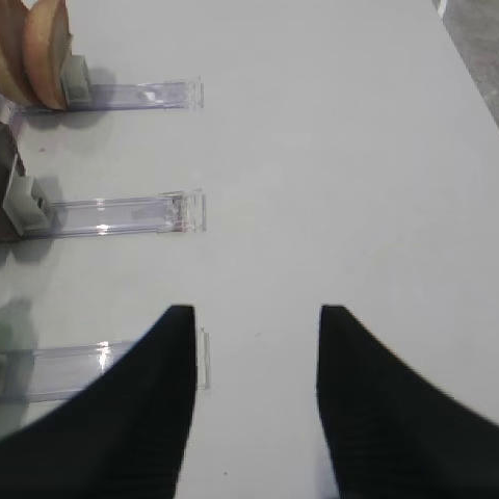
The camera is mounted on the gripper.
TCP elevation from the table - 20.1 cm.
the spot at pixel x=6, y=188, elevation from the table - 4.5 cm.
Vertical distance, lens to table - 31.6 cm.
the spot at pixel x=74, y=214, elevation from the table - 0.0 cm.
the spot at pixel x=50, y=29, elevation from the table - 8.2 cm.
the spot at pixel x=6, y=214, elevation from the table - 3.4 cm.
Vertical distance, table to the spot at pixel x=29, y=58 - 6.9 cm.
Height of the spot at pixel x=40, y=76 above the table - 5.5 cm.
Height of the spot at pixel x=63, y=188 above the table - 0.0 cm.
